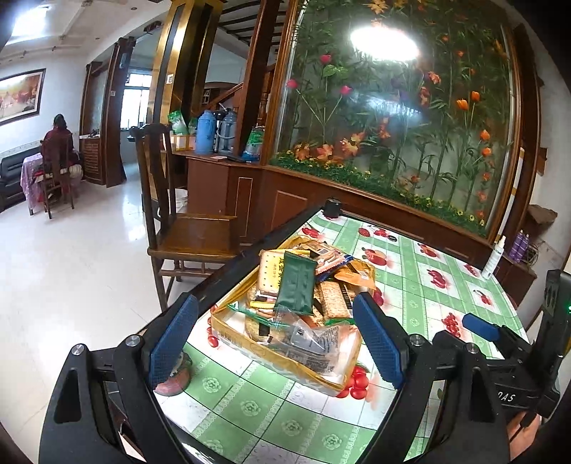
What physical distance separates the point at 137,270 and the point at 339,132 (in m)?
1.71

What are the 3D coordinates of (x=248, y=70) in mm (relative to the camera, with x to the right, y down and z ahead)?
(-193, -1213, 1290)

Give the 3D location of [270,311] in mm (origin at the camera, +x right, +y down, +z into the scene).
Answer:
(-6, 102, 277)

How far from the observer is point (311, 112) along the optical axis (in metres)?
1.34

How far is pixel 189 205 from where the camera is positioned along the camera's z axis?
5.687ft

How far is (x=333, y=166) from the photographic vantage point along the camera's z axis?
1400mm

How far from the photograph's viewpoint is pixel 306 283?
0.29 metres

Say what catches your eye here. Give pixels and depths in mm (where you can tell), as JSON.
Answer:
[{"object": "dark green packet", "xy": [296, 286], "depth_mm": 286}, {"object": "person", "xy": [62, 139]}, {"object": "gold tray", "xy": [250, 348], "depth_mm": 235}, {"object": "clear wrapped packet", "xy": [317, 343]}, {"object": "wooden chair", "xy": [186, 221], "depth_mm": 1125}, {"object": "green fruit-patterned tablecloth", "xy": [410, 286], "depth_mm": 442}]

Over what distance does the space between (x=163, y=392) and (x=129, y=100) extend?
5.20 meters

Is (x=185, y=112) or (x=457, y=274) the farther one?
(x=185, y=112)

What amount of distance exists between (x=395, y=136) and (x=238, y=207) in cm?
123.1

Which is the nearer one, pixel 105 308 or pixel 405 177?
pixel 105 308

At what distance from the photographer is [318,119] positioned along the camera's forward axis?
4.377 ft

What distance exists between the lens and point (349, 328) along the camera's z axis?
289mm

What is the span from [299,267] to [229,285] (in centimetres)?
12.6

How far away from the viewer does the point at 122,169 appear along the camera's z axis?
2.93 m

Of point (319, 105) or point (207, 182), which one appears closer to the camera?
point (319, 105)

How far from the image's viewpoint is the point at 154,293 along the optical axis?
1224 mm
